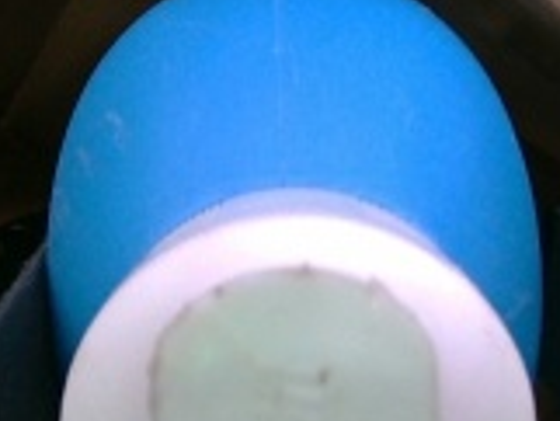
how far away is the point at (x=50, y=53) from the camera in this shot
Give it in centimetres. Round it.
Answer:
23 cm
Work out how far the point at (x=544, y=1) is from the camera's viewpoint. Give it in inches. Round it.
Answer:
3 in
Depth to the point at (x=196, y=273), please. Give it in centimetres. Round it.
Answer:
6 cm
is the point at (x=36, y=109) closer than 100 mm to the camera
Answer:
no
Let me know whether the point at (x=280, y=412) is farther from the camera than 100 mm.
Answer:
no
